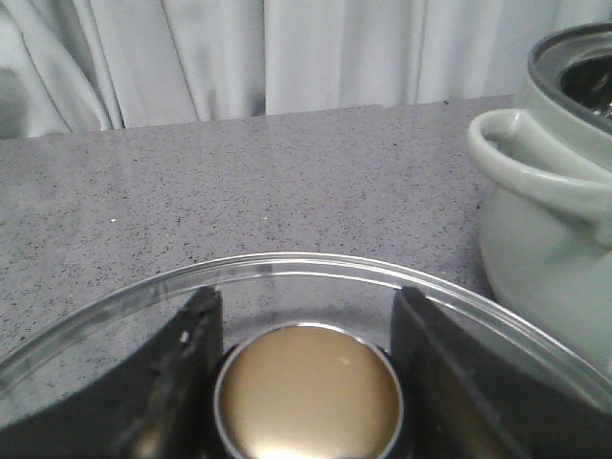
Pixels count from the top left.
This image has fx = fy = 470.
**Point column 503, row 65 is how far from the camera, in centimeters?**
53.9 cm.

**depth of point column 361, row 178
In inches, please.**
16.4 in.

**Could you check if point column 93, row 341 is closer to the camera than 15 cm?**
Nope.

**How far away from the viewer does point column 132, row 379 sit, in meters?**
0.073 m.

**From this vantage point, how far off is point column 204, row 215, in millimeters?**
371 mm.

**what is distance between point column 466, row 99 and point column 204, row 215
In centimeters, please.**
35.7 cm.

